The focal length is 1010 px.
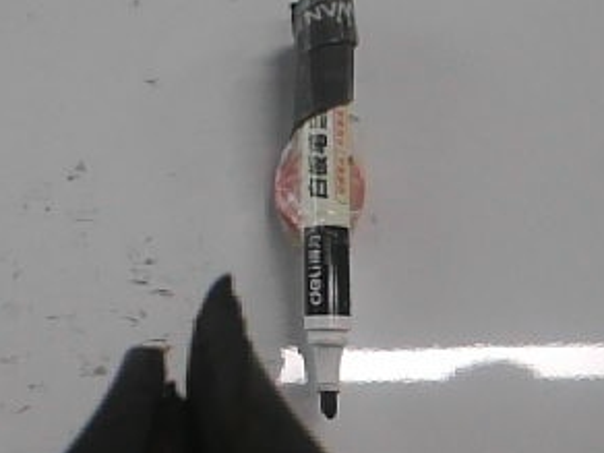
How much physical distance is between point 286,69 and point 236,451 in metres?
0.27

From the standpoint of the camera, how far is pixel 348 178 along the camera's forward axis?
32.4 centimetres

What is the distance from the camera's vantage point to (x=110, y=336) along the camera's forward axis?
331 millimetres

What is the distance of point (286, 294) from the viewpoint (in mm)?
339

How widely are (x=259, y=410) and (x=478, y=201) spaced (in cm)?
25.7

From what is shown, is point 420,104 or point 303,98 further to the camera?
point 420,104

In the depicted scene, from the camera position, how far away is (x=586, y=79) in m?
0.36

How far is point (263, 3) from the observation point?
357 mm

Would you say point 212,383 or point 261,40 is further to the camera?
point 261,40

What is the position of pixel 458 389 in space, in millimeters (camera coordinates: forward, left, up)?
(339, -50, -53)

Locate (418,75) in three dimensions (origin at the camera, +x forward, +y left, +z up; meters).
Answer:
(0.357, -0.040, 0.053)

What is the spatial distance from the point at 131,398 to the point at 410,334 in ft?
0.77

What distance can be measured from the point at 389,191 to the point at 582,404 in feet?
0.30

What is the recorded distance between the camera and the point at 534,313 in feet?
1.13

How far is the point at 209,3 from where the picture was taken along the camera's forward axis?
0.35m

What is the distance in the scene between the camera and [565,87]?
0.36 metres

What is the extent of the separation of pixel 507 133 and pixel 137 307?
139mm

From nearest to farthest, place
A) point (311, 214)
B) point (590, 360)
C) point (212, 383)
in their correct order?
point (212, 383) < point (311, 214) < point (590, 360)

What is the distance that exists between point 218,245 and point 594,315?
12.5 centimetres

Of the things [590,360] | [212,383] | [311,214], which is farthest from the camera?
[590,360]

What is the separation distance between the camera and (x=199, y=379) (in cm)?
11.8

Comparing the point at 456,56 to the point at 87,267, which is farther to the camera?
the point at 456,56

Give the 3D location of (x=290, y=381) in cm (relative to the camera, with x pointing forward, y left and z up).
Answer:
(33.4, 0.4, -5.1)
